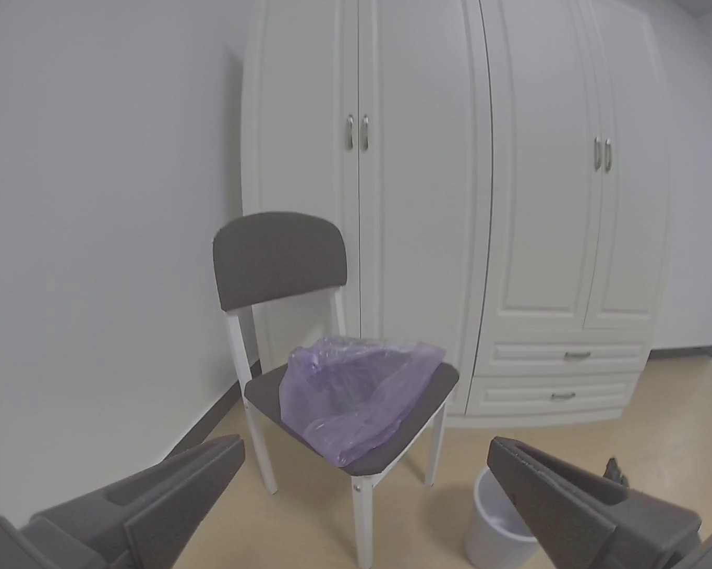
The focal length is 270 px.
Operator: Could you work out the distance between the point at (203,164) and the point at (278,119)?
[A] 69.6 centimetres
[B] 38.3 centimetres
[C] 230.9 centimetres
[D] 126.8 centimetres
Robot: [B] 38.3 centimetres
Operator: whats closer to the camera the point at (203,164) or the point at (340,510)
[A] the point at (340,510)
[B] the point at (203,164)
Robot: [A] the point at (340,510)
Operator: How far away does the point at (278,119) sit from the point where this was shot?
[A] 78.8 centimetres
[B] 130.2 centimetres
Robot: [A] 78.8 centimetres
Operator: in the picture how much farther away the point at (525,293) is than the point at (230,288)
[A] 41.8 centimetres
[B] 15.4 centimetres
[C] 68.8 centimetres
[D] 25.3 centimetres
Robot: [D] 25.3 centimetres
